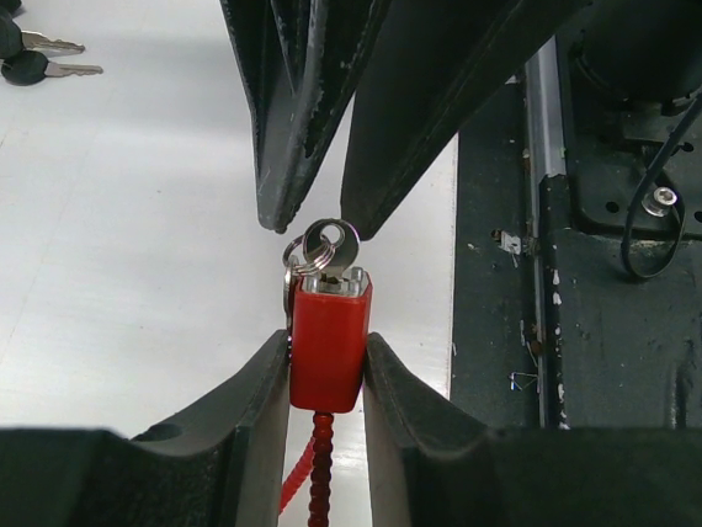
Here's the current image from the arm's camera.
- Estimate the camera's range to the silver key near (333, 243).
1: 120 millimetres 2: 241 millimetres
- 1
- Does the small red lock near (331, 341) appear closer to the camera than the point at (689, 89) in this picture?
1: Yes 2: No
- 1
- How far is the point at (193, 198) from where the picture was taken?
1: 977 millimetres 2: 376 millimetres 3: 606 millimetres 4: 233 millimetres
- 4
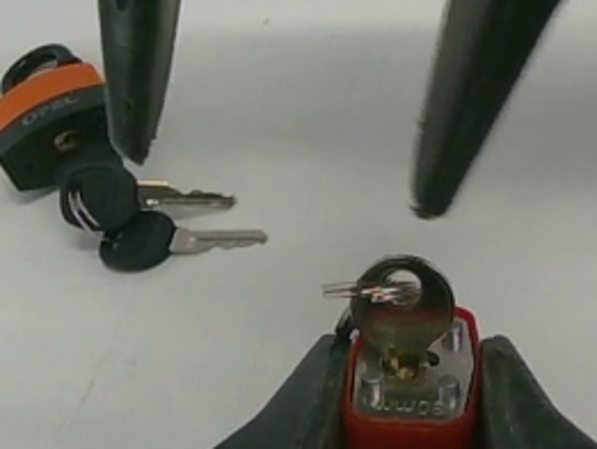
- Estimate the camera's range to the key near (401, 294).
1: 125 millimetres 2: 225 millimetres 3: 403 millimetres
- 1
- Does the point at (323, 92) appear closer to the camera than the point at (447, 310) in this picture?
1: Yes 2: No
- 2
- How far is the point at (309, 182) from where the picture was taken?
1: 1311 millimetres 2: 488 millimetres 3: 298 millimetres 4: 800 millimetres
- 3
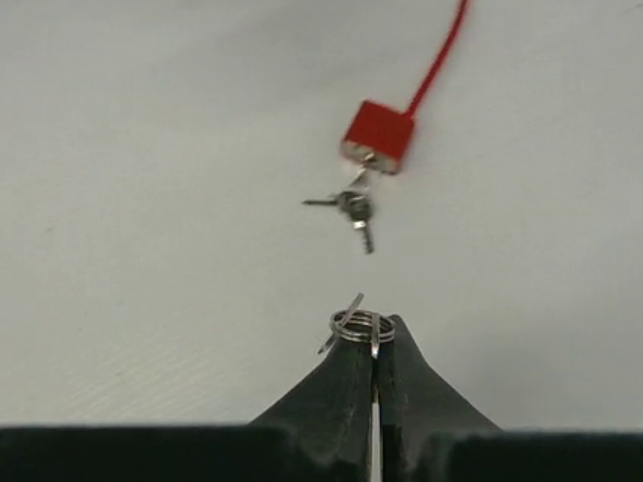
- Estimate the camera's range to the key near (357, 328).
1: 29 millimetres 2: 131 millimetres 3: 47 millimetres 4: 79 millimetres
- 2
- Does the point at (457, 15) appear closer to the camera than the red block near (380, 136) in this picture?
1: Yes 2: No
- 2
- How far is the point at (301, 71) from where the picture was taken?
1: 702 millimetres 2: 363 millimetres
- 2
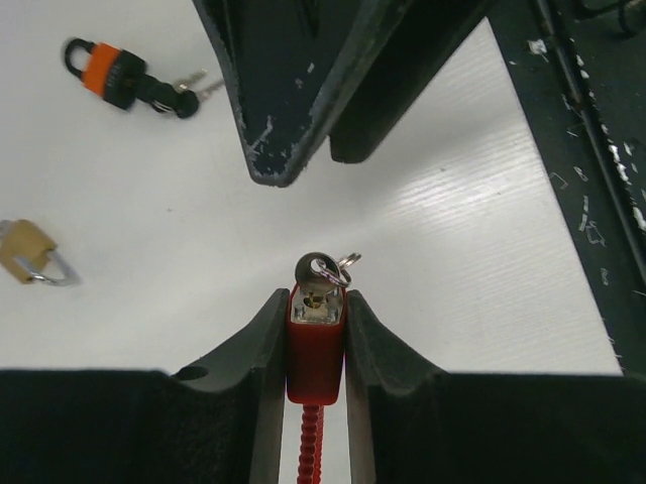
- Estimate the camera's range to the red padlock near (315, 348).
1: 64 millimetres 2: 35 millimetres 3: 213 millimetres 4: 117 millimetres
- 4
- Does the silver key near (321, 270) appear closer to the camera than the brass padlock near (28, 252) in this picture?
1: No 2: Yes
- 2
- How far is the orange-and-black padlock near (111, 73) from where the picture was taken?
1: 322 millimetres 2: 854 millimetres 3: 524 millimetres
- 1
